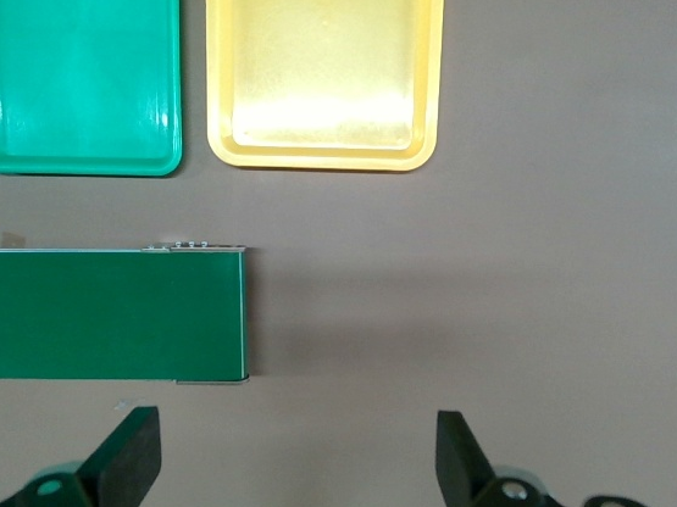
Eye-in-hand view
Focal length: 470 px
Q1. Okay, point (467, 450) versus point (416, 43): which one's closer to the camera?
A1. Point (467, 450).

Q2. Q: distance between point (316, 179) and point (448, 101)?
A2. Approx. 183mm.

Q3. Point (225, 205) closer than 1000mm to the lens?
A3. Yes.

Q4. How far off is point (570, 82) from point (65, 362)?
A4. Approx. 677mm.

Q5. What's the range from the camera to point (570, 82)?
A5. Approx. 561mm.

